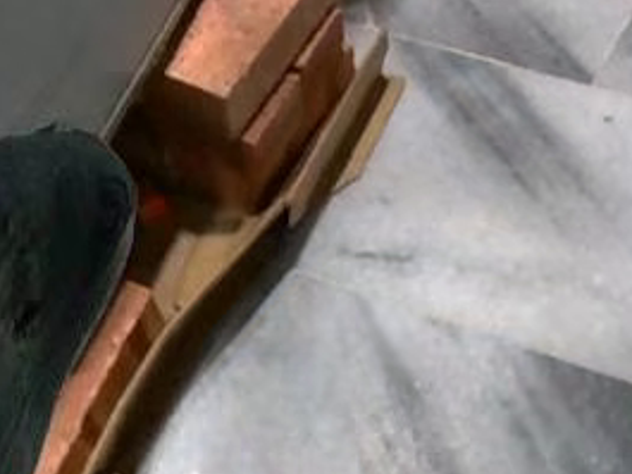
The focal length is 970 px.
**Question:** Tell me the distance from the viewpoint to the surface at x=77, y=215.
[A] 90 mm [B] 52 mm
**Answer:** [A]

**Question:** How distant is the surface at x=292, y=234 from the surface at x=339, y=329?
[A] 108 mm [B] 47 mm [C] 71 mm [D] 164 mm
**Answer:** [A]

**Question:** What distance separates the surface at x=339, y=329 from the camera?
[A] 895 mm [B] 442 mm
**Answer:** [A]

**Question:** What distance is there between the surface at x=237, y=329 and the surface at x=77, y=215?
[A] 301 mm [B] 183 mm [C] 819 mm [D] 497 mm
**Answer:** [C]

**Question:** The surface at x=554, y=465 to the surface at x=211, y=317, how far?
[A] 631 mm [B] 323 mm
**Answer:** [B]

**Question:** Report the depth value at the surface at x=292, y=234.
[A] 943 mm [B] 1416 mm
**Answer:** [A]

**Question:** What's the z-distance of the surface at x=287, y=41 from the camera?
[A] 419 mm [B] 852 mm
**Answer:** [B]

